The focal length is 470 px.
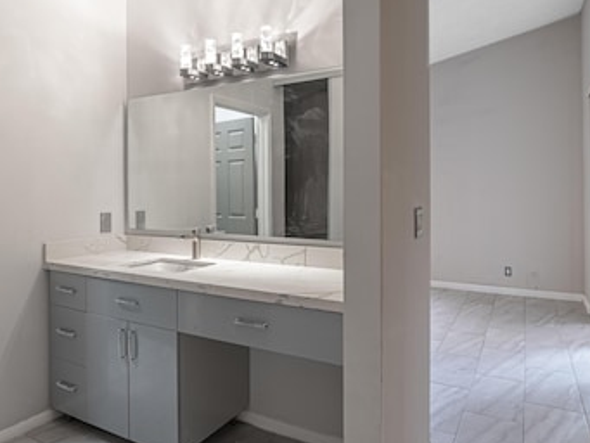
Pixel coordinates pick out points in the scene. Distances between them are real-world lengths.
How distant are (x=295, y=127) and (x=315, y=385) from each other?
1.27m

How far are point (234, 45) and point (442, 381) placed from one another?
2417 millimetres

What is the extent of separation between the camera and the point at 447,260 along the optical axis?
5.60 metres

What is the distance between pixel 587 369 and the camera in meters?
3.25

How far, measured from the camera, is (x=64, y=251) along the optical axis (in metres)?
2.55

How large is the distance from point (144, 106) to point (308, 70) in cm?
113

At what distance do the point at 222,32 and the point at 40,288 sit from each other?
170cm

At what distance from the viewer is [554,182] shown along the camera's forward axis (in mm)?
4974

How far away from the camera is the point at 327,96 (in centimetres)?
220

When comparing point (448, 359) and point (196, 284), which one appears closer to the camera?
point (196, 284)

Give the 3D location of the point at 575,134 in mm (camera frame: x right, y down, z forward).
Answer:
(2848, -913, 4817)

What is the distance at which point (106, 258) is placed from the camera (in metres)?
2.60

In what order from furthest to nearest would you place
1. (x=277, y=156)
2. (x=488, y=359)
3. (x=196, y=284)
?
(x=488, y=359), (x=277, y=156), (x=196, y=284)

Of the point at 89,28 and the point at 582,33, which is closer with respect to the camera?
the point at 89,28

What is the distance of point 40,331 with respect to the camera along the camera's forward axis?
249 centimetres

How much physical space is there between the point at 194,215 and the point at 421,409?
59.4 inches

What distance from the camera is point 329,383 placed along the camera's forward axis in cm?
232

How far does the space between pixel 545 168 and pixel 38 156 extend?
15.7ft

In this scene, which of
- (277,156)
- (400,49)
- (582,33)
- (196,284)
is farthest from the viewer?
(582,33)

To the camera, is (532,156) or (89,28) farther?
(532,156)

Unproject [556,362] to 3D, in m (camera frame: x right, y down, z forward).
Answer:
(1.79, 0.95, 3.38)

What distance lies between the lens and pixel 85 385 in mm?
2394

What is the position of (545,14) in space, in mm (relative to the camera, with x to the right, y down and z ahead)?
(2453, -2047, 4525)
